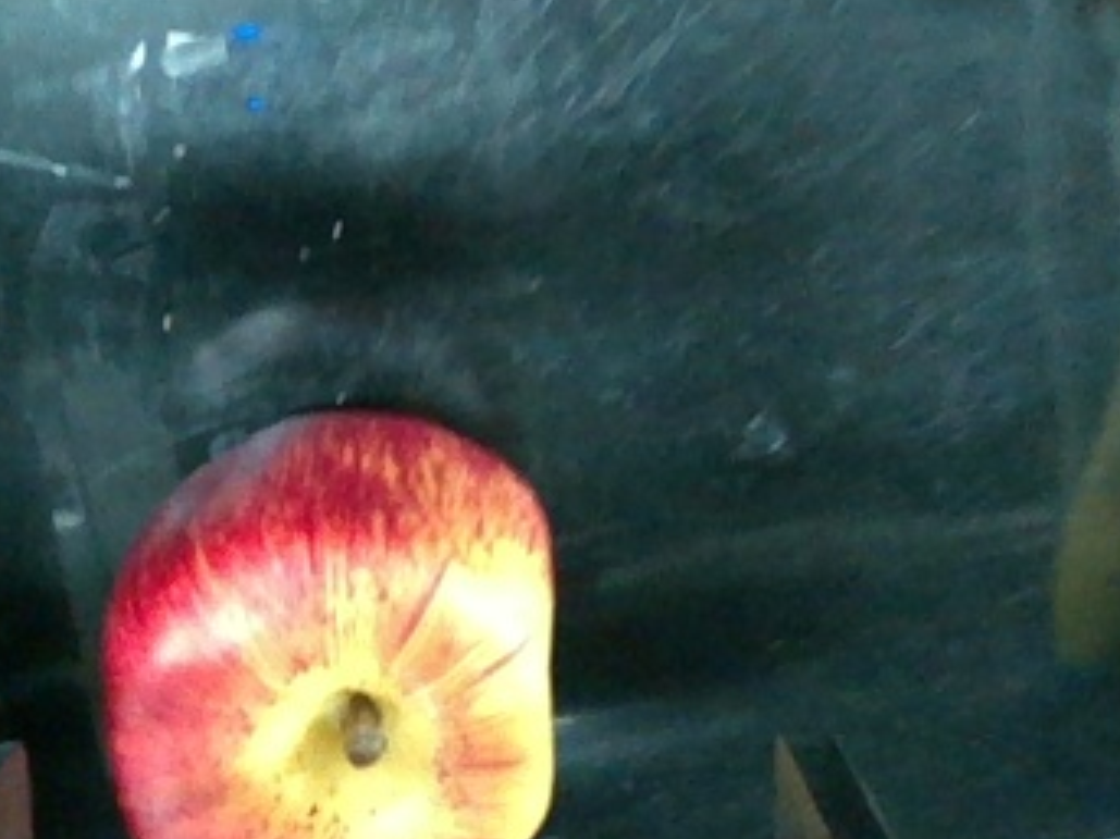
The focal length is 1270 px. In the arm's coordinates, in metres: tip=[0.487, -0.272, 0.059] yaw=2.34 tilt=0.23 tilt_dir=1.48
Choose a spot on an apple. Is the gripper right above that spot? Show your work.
Apple: pixel (331, 608)
Going straight down, the gripper lands at: (407, 746)
Offset right in the image ≈ -0.009 m
Offset up in the image ≈ 0.021 m
Image right, in the arm's axes = (cos(yaw), sin(yaw)) = (cos(2.34), sin(2.34)) = (-0.696, 0.718)
Image up, in the arm's axes = (-sin(yaw), cos(yaw)) = (-0.718, -0.696)
Move = offset right × image right + offset up × image up = -0.009 × (-0.696, 0.718) + 0.021 × (-0.718, -0.696) = (-0.009, -0.021) m
Goal = tip + move = (0.487, -0.272) + (-0.009, -0.021) = (0.478, -0.293) m
Length of the move = √((-0.009)² + (-0.021)²) = 0.023 m
Lined up (within 0.02 m)? 0.023 ≥ 0.02, so no
